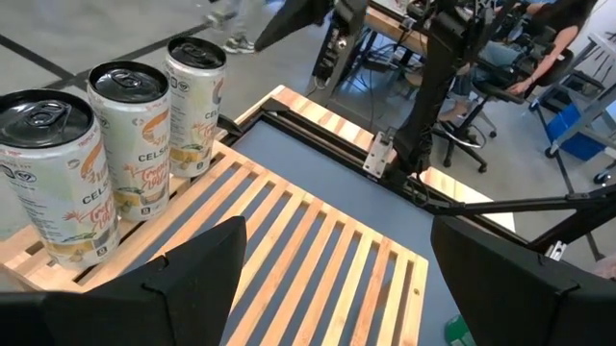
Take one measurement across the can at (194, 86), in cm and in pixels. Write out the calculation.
Real size ~ 15.4 cm
Opposite edges: (194, 37), (194, 176)
Size in the image = 176 - 37 = 139 px
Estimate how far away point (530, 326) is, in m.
0.065
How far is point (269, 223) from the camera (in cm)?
39.4
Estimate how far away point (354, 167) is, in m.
0.811
